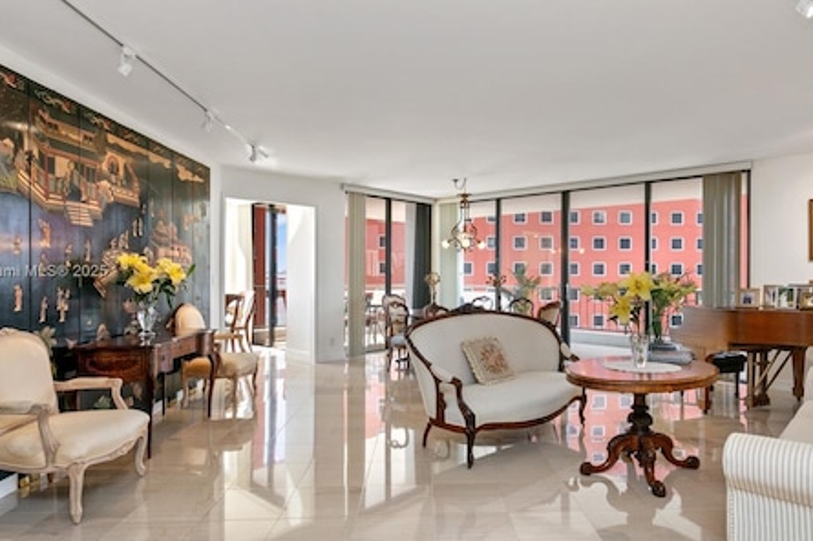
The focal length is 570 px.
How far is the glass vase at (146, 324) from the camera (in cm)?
480.5
